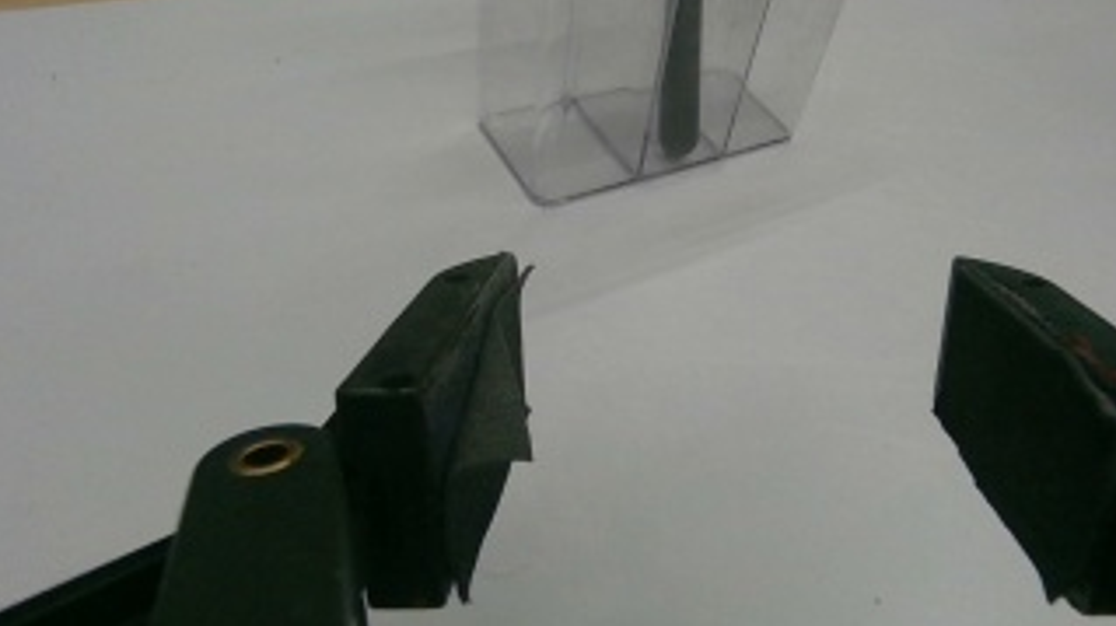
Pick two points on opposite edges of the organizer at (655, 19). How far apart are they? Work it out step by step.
Actual size: about 13.2 cm
Edges: (481, 29), (830, 29)
Size in pixels = 830 - 481 = 349 px
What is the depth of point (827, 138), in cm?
34.7
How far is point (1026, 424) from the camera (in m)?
0.08
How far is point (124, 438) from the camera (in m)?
0.19
